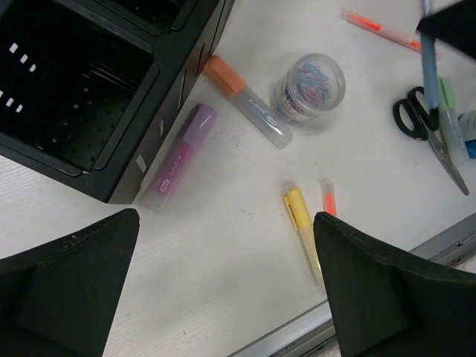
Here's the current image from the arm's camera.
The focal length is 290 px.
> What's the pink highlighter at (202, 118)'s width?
The pink highlighter at (202, 118) measures 0.022 m across.
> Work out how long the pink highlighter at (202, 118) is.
Measured along its longest side, the pink highlighter at (202, 118) is about 0.113 m.
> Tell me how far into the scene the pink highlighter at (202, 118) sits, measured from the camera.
The z-distance from the camera to the pink highlighter at (202, 118) is 0.284 m.
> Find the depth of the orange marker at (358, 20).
From the lens, the orange marker at (358, 20) is about 0.350 m away.
